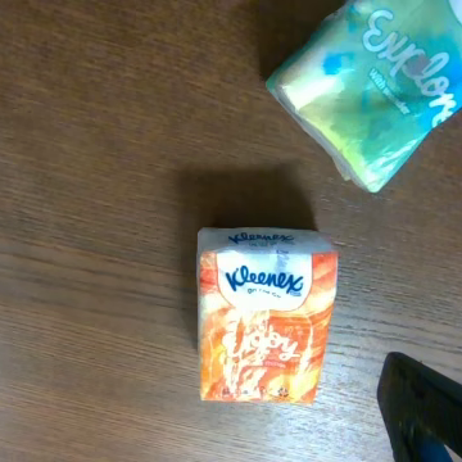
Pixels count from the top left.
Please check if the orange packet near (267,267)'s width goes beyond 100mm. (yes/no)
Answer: No.
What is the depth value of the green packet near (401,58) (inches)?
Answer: That's 5.0in.
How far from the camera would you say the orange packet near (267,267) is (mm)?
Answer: 155mm, roughly.
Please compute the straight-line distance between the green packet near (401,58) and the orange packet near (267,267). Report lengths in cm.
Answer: Just about 8.1cm.
